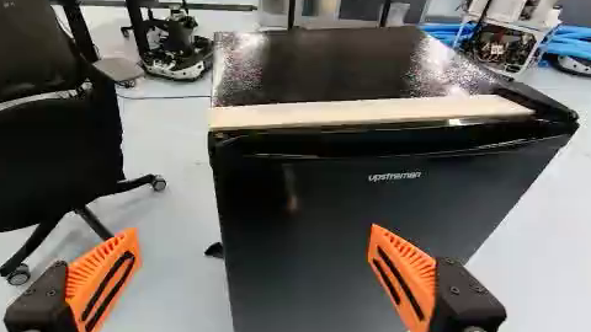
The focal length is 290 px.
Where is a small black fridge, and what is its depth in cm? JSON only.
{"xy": [345, 130], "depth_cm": 33.7}
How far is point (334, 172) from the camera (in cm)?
36.2
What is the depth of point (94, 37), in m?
3.05
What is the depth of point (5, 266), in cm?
96.4
